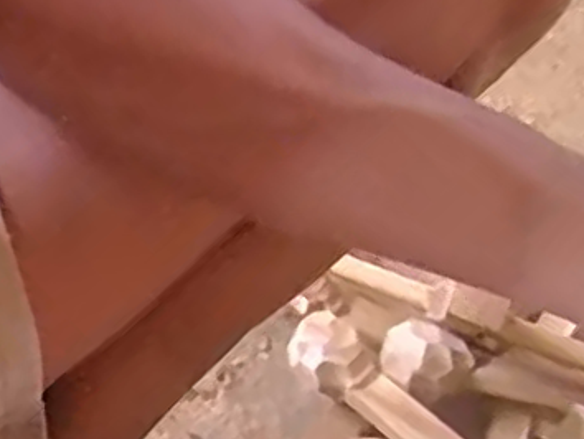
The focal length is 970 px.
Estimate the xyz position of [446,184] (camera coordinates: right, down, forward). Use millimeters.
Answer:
(47, -11, 300)

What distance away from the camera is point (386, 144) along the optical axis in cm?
30.1

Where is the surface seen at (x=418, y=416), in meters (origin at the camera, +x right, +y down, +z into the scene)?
(0.089, 0.139, 0.681)

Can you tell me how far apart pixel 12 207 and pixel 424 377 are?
388 mm

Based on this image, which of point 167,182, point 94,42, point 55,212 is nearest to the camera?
point 94,42

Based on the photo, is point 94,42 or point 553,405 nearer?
point 94,42

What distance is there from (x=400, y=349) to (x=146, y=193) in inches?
15.43

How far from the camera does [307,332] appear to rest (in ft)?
2.314

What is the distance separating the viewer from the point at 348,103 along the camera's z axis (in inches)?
11.84

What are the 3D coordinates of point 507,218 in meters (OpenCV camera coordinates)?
(0.065, 0.000, 0.296)

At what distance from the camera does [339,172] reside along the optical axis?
31.2cm

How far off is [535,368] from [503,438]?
56 millimetres

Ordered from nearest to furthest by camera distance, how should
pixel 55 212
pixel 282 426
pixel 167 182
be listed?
pixel 167 182, pixel 55 212, pixel 282 426

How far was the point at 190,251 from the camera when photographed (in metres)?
0.364

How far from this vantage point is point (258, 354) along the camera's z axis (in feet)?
2.671

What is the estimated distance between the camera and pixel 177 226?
35.6 centimetres

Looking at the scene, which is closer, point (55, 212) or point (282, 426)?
point (55, 212)

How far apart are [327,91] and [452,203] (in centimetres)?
5.2

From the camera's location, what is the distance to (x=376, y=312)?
0.767 m

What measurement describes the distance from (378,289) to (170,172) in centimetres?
43.4

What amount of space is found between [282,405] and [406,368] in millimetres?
126

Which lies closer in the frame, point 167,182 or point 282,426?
point 167,182

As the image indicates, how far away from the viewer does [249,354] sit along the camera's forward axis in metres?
0.816
